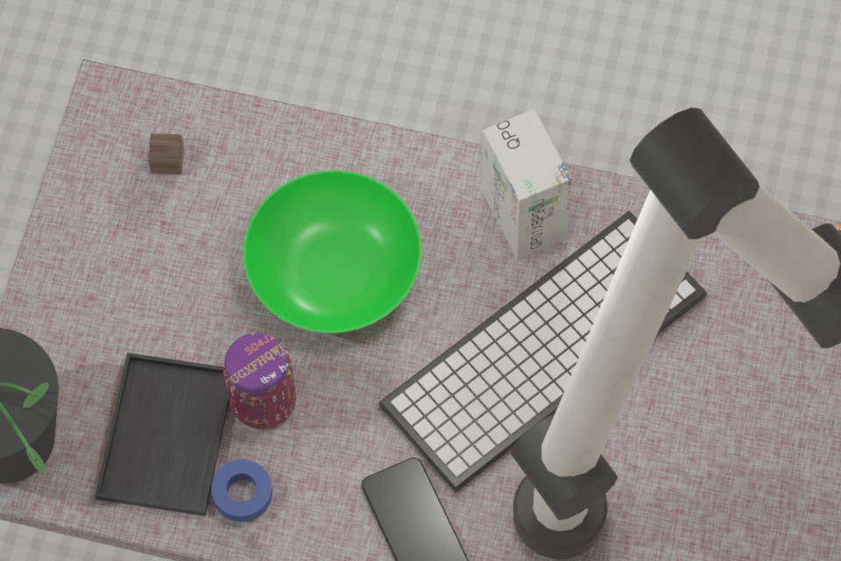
How much distance separates the camera from the box located at (526, 183)?
about 2.94 m

In this picture, how far from the camera is the tray located at (165, 435)?
about 2.99 m

From where this photo was taken, how far away is pixel (279, 309)?
about 3.02 m

Depth to the jar located at (259, 380), please.
about 2.90 m

Check which of pixel (247, 387) and pixel (837, 159) is farther from the camera.
pixel (837, 159)

Check whether the distance from the camera to pixel (139, 422) exceeds 2 m.
yes

Depth reading at pixel (821, 528)?
about 2.94 m

